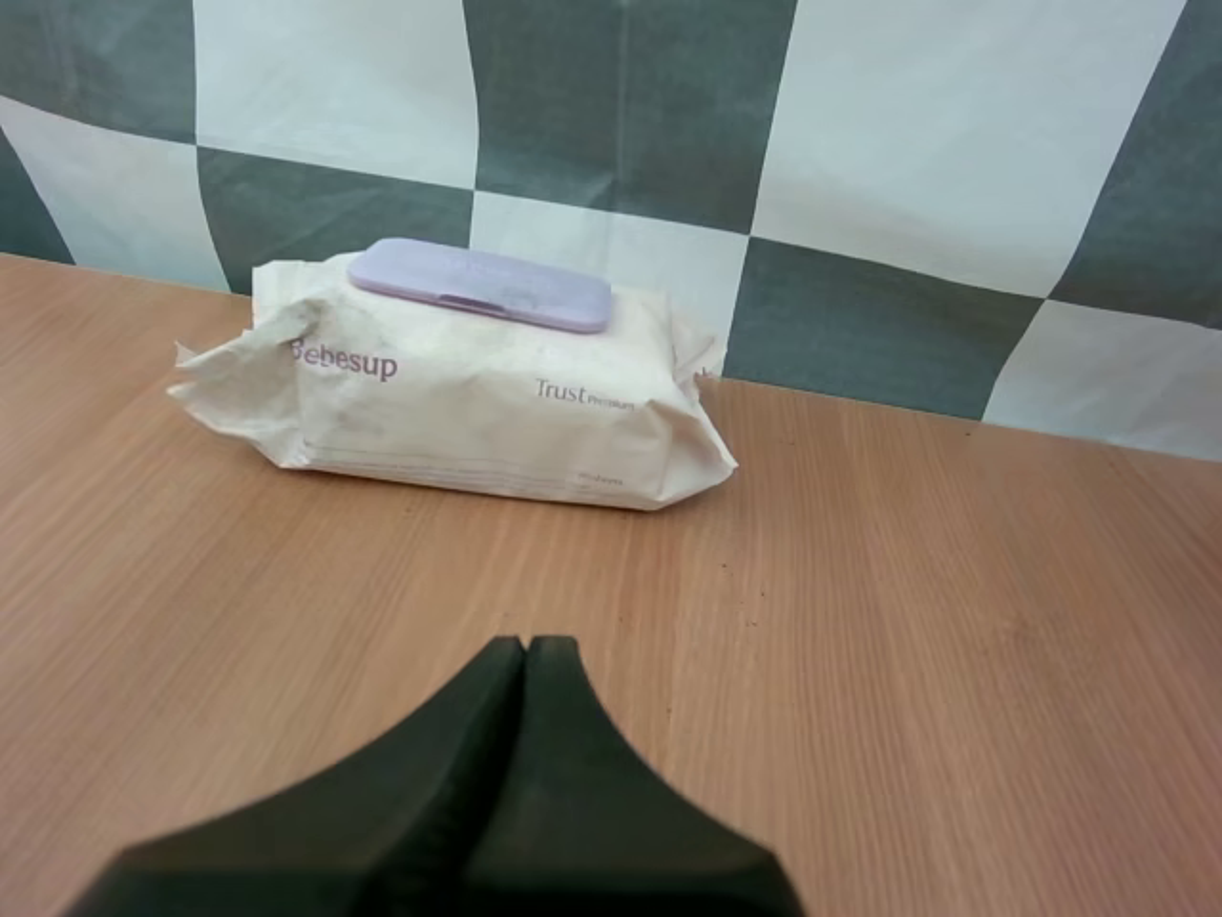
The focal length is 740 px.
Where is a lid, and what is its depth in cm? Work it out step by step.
Location: (480, 283)
Edges: (358, 258), (611, 309)
Apparent span = √((611 − 358)² + (309 − 258)²) = 258 px
Real span ≈ 11.1 cm
Distance = focal length × real span ÷ apparent span = 740 × 11.1 ÷ 258 = 31.8 cm
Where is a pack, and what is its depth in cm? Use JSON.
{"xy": [468, 404], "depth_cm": 29.6}
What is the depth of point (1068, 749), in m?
0.26
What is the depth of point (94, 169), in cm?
43.7
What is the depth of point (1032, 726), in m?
0.26
